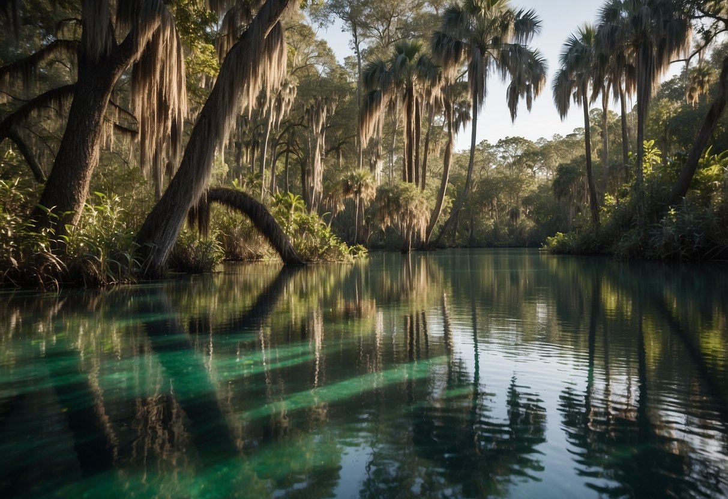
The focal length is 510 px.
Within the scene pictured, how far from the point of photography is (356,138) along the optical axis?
1558 inches

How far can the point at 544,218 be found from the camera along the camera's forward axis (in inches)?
2365

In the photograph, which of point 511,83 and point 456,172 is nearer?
point 511,83

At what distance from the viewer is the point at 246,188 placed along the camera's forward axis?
2556cm

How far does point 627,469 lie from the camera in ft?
7.09

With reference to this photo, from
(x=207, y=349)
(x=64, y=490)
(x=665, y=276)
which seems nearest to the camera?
(x=64, y=490)

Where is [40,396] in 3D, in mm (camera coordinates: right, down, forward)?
(-2061, 939, 3252)

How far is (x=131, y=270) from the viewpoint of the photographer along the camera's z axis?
36.2 ft

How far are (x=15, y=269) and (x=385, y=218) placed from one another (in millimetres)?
21879

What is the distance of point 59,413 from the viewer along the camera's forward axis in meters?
2.91

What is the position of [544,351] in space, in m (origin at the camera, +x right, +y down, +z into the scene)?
(1.57, 0.89, 4.44)

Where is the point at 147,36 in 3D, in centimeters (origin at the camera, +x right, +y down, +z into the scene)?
(-430, -423, 1016)

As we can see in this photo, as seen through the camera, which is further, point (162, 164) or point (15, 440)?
point (162, 164)

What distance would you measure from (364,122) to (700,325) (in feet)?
80.8

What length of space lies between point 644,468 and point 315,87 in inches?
1416

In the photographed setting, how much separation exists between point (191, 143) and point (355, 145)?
3090 cm

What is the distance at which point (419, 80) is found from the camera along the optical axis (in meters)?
28.9

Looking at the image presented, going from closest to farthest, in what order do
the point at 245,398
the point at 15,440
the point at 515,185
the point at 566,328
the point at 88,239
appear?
the point at 15,440
the point at 245,398
the point at 566,328
the point at 88,239
the point at 515,185

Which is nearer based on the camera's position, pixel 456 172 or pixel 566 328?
pixel 566 328

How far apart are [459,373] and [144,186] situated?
1405 cm

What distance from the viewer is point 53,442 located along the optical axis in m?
2.50

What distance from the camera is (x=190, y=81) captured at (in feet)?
52.7

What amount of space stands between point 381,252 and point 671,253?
72.8 feet
